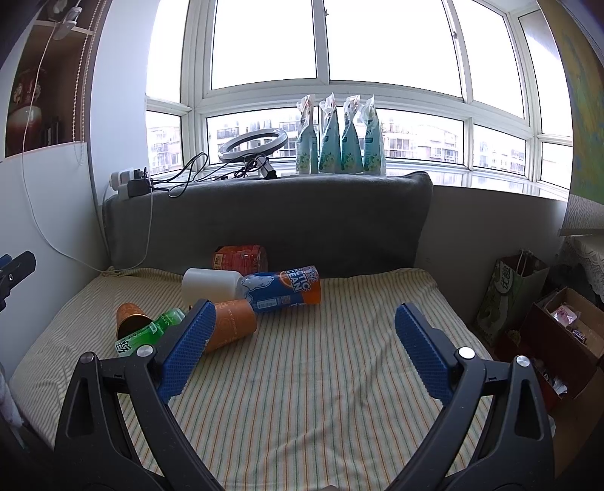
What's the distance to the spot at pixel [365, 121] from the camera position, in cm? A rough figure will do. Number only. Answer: 56
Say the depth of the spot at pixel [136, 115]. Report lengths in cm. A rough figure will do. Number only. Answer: 59
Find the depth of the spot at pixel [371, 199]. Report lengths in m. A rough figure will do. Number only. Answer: 0.44
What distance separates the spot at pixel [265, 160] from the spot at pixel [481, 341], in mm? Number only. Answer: 792
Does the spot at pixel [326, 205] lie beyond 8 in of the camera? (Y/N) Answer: Y.
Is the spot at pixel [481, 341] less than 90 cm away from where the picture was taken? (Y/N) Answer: Y.
